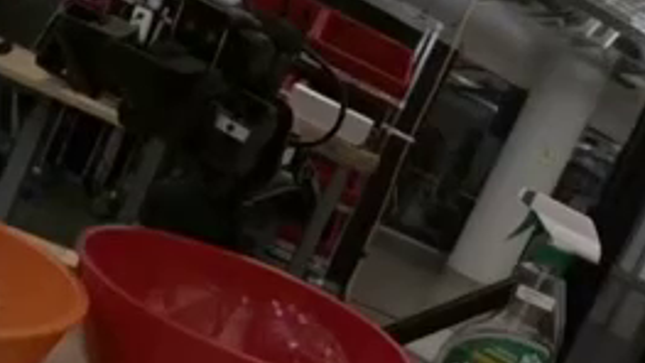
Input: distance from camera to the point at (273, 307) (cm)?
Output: Its depth is about 69.7 cm.
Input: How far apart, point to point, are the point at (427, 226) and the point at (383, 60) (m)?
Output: Close to 1.089 m.
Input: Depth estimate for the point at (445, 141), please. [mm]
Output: Looks like 4982 mm.
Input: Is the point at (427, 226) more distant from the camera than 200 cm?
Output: yes
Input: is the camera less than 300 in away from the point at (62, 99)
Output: yes
